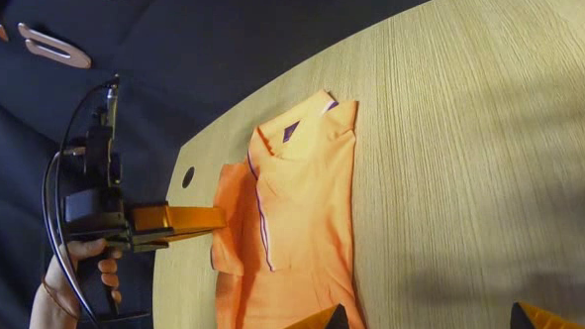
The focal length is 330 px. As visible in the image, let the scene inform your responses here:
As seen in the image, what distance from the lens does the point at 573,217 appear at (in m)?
0.147

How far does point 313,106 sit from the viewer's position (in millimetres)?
431

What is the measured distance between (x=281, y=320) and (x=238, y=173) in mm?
252

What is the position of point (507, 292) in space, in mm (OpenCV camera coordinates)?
(138, 102, 162)

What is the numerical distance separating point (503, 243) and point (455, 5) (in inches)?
14.63

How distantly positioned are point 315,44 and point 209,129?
1.227 ft

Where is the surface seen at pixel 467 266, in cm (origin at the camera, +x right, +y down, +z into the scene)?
(12.3, 8.6, 19.5)

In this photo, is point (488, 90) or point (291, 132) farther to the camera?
point (291, 132)

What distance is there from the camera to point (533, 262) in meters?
0.158

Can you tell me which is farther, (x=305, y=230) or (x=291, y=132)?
(x=291, y=132)

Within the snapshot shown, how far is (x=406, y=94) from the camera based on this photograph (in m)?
0.329

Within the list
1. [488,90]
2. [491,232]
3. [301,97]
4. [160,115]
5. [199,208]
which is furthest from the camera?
[160,115]

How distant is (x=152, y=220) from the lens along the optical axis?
0.350 m

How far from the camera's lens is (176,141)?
0.868 meters

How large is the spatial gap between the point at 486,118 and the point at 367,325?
23.6 centimetres

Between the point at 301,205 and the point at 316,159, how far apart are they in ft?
0.206

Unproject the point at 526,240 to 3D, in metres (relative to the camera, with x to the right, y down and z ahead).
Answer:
(0.157, 0.061, 0.168)

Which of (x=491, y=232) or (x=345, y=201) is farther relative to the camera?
(x=345, y=201)

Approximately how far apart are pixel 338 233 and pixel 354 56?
0.302 meters

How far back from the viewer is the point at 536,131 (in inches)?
7.72

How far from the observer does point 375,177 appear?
305 millimetres

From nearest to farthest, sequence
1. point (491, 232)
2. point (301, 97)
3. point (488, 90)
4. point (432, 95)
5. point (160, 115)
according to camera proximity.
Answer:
point (491, 232)
point (488, 90)
point (432, 95)
point (301, 97)
point (160, 115)

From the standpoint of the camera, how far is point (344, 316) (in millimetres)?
144
